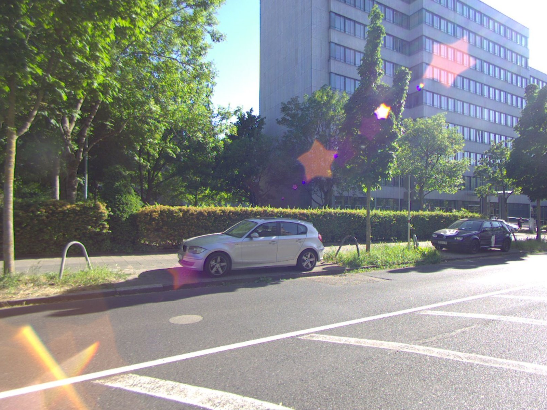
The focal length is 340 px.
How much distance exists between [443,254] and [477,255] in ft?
5.65

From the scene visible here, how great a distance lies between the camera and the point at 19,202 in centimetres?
1077

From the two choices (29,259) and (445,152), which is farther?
(445,152)

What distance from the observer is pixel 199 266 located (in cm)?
807

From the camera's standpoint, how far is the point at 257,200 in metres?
44.3

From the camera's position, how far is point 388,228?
735 inches

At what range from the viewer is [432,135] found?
2927 cm

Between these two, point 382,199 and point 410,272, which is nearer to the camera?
point 410,272

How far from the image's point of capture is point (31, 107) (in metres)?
7.00

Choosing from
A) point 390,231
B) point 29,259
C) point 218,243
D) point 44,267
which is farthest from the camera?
point 390,231

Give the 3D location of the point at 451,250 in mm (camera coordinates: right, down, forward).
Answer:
(7791, 1903, 14816)

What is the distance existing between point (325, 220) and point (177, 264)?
29.8 ft

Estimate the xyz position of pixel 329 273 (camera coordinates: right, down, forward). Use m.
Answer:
(1.60, 1.90, 9.74)

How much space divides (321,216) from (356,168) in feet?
16.6

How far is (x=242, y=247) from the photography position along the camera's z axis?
8.55 meters

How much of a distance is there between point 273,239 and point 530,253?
12.3 meters

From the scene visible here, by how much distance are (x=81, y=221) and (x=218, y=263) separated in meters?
5.53

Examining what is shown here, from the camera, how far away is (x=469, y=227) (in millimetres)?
14768

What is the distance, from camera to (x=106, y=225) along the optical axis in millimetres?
11763

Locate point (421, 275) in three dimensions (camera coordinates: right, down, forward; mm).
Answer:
(4002, 1834, 9189)

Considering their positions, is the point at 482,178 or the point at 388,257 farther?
the point at 482,178

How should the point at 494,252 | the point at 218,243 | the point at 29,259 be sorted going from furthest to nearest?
1. the point at 494,252
2. the point at 29,259
3. the point at 218,243

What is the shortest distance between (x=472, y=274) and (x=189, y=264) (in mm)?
7462
